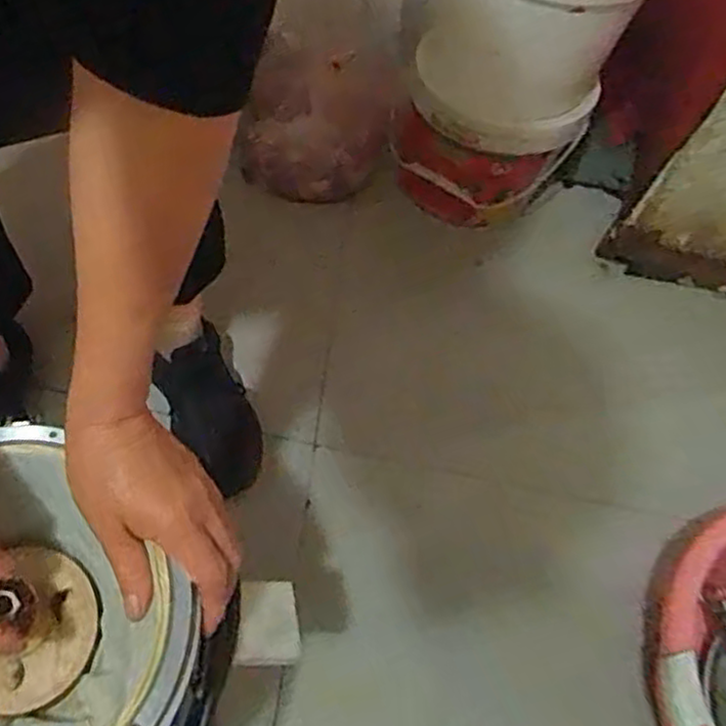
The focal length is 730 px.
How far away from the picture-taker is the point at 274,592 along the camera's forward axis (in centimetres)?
53.2

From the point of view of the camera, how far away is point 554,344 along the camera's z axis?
114.7 cm

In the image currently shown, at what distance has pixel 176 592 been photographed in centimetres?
40.9

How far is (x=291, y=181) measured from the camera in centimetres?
108.6

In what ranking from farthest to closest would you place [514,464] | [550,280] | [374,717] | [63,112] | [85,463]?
1. [550,280]
2. [514,464]
3. [374,717]
4. [63,112]
5. [85,463]

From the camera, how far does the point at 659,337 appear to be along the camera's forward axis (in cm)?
116.0

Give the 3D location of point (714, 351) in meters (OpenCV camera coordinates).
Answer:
(0.478, -0.025, 1.147)

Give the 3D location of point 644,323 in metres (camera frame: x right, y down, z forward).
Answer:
(0.397, -0.067, 1.167)

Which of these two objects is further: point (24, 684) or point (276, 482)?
point (276, 482)

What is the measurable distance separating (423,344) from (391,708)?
18.38 inches

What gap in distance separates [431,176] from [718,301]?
0.44m

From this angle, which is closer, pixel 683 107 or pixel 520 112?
pixel 520 112

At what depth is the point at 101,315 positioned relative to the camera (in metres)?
0.37

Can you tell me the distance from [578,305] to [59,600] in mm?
913

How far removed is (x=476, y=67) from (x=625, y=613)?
65.8 centimetres

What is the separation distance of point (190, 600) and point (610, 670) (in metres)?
0.61

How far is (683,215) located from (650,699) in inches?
22.52

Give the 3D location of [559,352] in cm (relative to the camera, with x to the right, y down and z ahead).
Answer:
(27.5, -2.2, 114.4)

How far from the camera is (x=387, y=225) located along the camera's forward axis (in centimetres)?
112.6

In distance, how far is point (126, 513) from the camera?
40.1cm

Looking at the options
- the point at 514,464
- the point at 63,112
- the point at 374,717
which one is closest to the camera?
the point at 63,112

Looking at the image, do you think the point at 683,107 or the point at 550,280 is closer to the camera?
the point at 683,107

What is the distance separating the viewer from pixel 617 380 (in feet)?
3.75
